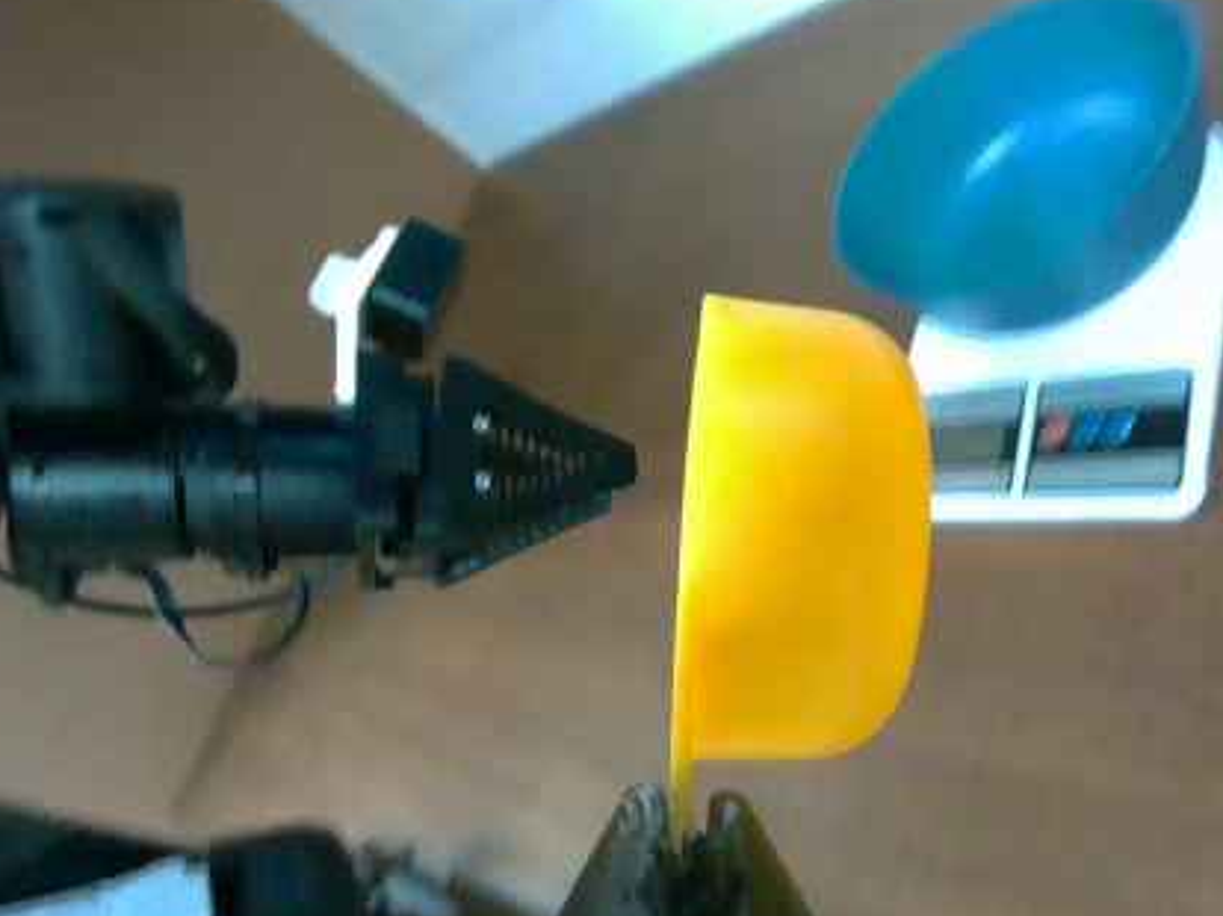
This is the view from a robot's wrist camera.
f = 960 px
the yellow scoop span - 5.0 cm.
the yellow scoop observed depth - 10.0 cm.
the scale at (1070, 403) to the yellow scoop at (807, 438) dist - 36.4 cm.
